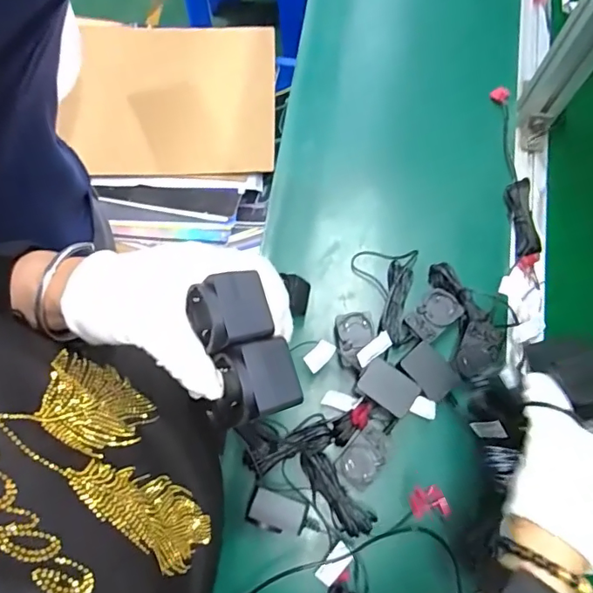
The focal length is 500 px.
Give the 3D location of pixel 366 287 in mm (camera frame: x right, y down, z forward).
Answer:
(83, -11, 593)

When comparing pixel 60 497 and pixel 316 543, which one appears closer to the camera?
pixel 60 497

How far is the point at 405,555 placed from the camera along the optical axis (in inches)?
19.61

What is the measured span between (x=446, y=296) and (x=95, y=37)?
0.837 metres

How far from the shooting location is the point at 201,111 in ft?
2.959

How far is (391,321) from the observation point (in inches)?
21.96

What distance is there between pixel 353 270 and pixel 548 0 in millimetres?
484

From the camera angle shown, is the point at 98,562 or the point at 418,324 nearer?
the point at 98,562

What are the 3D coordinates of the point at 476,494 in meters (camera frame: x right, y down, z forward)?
(0.182, 0.200, 0.506)

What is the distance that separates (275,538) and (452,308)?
308 millimetres

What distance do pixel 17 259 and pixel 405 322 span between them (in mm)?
386

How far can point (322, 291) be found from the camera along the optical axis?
23.44 inches

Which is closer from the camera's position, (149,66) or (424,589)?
(424,589)

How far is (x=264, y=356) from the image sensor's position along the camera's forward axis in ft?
0.889

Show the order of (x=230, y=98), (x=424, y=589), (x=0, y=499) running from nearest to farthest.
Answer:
(x=0, y=499) → (x=424, y=589) → (x=230, y=98)

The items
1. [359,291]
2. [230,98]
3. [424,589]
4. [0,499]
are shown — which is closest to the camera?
[0,499]

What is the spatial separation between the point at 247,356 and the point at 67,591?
12.7cm

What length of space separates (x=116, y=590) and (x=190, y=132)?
0.823 meters

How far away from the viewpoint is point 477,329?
53.0cm

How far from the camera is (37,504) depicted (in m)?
0.199

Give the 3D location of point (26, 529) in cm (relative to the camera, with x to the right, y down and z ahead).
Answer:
(-10.2, 8.8, 19.0)

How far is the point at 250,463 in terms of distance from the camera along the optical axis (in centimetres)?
53.2

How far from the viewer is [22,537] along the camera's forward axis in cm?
18.7
